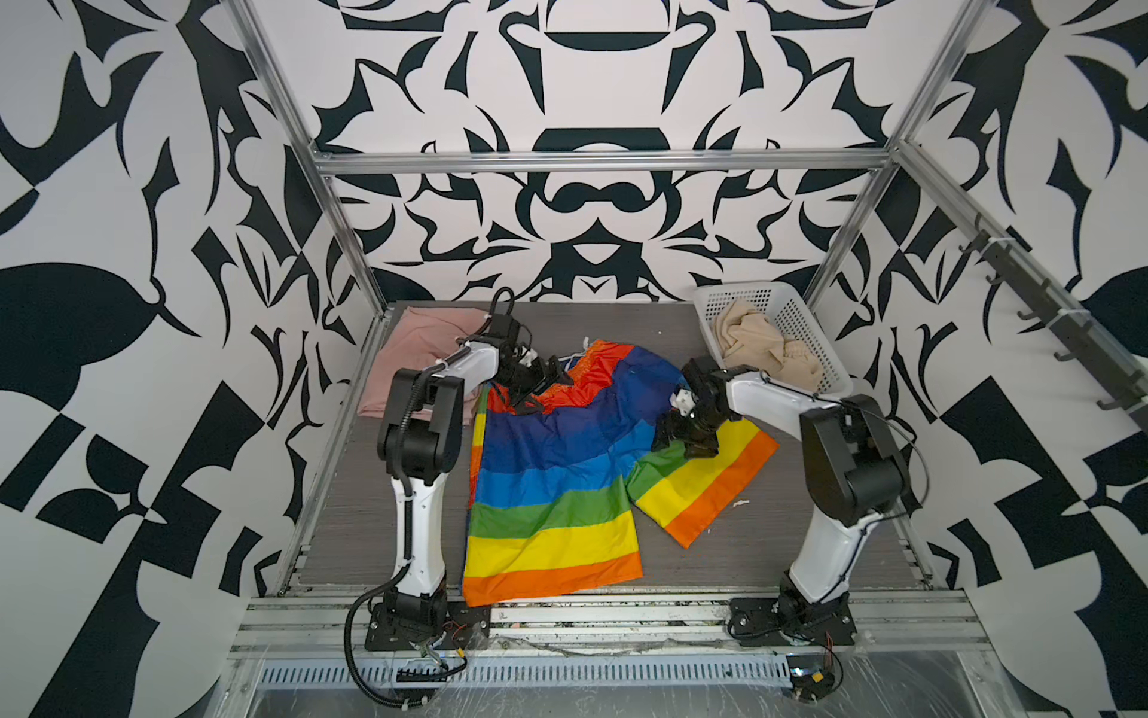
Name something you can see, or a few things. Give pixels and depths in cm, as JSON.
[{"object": "small electronics board", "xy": [811, 679], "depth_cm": 71.3}, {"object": "white slotted cable duct", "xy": [744, 668], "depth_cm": 72.0}, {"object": "aluminium frame", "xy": [681, 626], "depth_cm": 76.5}]
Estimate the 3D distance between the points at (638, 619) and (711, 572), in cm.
15.6
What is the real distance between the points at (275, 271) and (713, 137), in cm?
91.0
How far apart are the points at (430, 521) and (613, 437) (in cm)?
44.1
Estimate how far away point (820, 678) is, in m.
0.713
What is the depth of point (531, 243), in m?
1.145
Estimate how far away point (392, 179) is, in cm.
101.1
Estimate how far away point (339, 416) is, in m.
1.081
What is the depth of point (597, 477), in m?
0.919
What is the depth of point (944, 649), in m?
0.735
